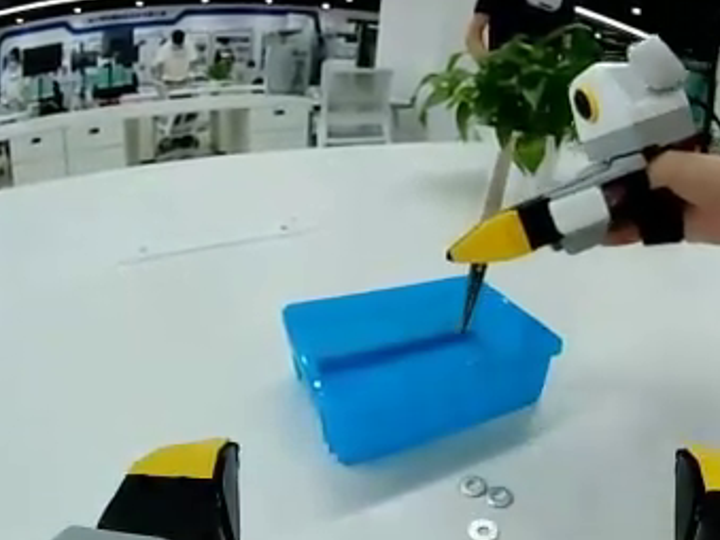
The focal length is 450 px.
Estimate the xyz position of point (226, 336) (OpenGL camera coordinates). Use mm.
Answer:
(-120, -60, -384)

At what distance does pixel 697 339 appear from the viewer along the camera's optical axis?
0.35m

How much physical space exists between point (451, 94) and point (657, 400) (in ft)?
2.09

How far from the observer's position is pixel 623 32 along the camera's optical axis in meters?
3.98

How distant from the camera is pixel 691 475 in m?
0.08

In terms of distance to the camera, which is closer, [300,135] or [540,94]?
[540,94]

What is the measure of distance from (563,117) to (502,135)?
112 millimetres

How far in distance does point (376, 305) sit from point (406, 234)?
0.28 meters

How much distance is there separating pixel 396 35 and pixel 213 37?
278.9 cm

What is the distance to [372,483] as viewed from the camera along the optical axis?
0.806 feet

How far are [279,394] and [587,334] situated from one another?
0.912 ft

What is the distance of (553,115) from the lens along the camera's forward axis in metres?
0.66

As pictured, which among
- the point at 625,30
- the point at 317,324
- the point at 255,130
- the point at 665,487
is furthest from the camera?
the point at 625,30

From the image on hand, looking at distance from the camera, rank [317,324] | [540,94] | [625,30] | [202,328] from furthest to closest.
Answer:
[625,30] → [540,94] → [202,328] → [317,324]

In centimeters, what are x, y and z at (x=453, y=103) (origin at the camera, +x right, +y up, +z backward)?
(16.7, 31.1, -78.2)

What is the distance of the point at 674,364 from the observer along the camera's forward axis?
0.32m

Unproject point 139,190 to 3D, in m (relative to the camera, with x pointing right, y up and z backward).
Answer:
(-0.446, 0.143, -0.804)

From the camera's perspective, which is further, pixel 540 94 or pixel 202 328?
pixel 540 94

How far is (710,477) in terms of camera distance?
7.2 centimetres

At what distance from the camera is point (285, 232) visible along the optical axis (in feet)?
2.00

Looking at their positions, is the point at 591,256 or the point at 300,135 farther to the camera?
the point at 300,135

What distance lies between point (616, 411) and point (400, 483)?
17.1 cm

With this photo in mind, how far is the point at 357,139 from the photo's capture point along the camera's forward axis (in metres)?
2.93
